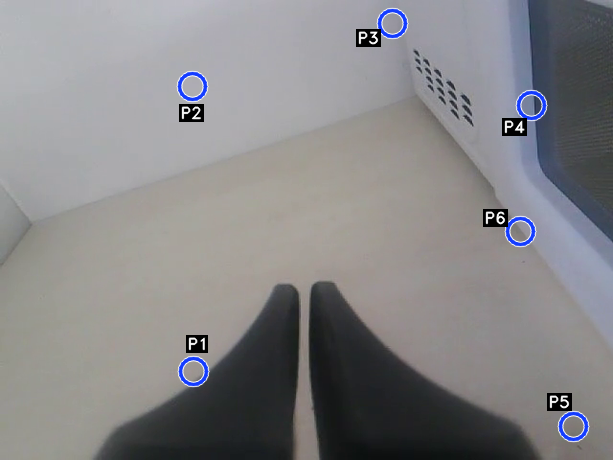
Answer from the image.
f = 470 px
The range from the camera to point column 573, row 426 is 253 millimetres.
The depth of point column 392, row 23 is 574 millimetres.
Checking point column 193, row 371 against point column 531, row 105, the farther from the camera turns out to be point column 193, row 371.
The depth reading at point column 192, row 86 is 600 millimetres.
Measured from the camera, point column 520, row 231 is 378 millimetres away.
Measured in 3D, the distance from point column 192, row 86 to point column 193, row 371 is 370 millimetres.
